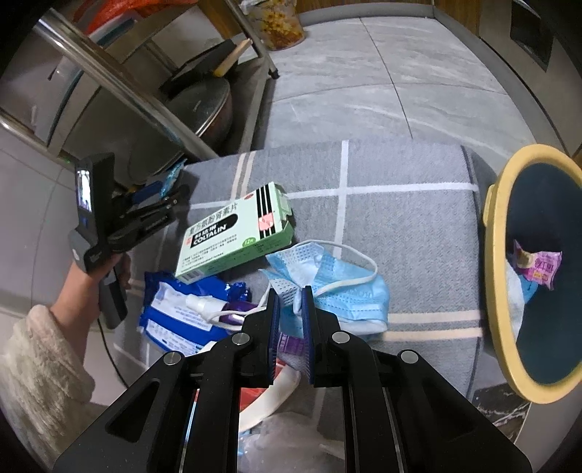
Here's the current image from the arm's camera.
Which sits further from the lens, the spot at pixel [191, 368] or the spot at pixel [262, 230]? Answer in a sentence.
When the spot at pixel [262, 230] and the spot at pixel [191, 368] are compared by camera distance, the farther is the spot at pixel [262, 230].
i need the depth for the spot at pixel [337, 415]
Roughly is fine. Answer in a sentence.
From where the picture was taken, the spot at pixel [337, 415] is about 0.15 m away.
The spot at pixel [398, 211] is less than 0.3 m from camera, true?
yes
Depth to the spot at pixel [446, 265], please. Roughly is fine. Answer in a sentence.
In camera coordinates, the spot at pixel [446, 265] has a depth of 0.16 m.
What's the camera depth reading for the spot at pixel [311, 77]? Roughly is fine. Answer in a sentence.
From where the picture was taken, the spot at pixel [311, 77] is about 0.63 m away.
The spot at pixel [357, 78] is how far from the camera? Roughly is fine. Answer in a sentence.
The photo places the spot at pixel [357, 78] at a depth of 0.56 m.
Let me check the distance from the spot at pixel [446, 265] to the spot at pixel [262, 230]. Roughly is fine. Answer in a sentence.
The distance separating the spot at pixel [446, 265] and the spot at pixel [262, 230] is roughly 0.16 m.
What is the true 3D distance from the spot at pixel [311, 77] to the spot at pixel [398, 211]? Roughly is fine. Answer in a sentence.
The real-world distance between the spot at pixel [311, 77] and the spot at pixel [398, 211] is approximately 0.70 m.
